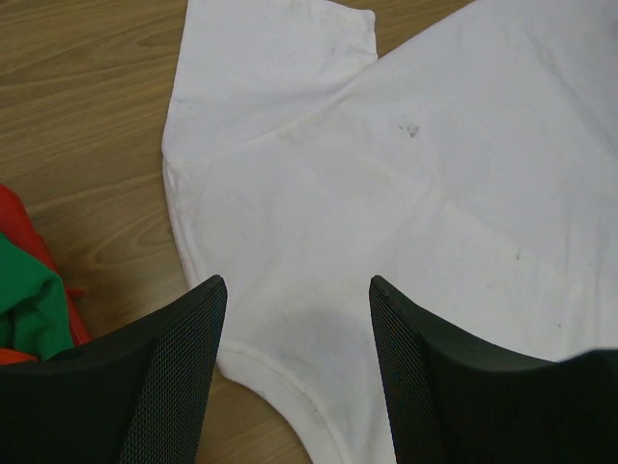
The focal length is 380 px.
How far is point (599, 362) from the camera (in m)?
0.034
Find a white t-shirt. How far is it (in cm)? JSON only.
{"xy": [447, 166], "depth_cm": 36.7}
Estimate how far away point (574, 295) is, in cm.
36.2
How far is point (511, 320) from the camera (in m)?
0.351
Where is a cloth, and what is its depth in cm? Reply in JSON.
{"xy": [33, 302], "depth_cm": 19.3}
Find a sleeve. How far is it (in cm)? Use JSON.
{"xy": [261, 62], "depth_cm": 35.6}
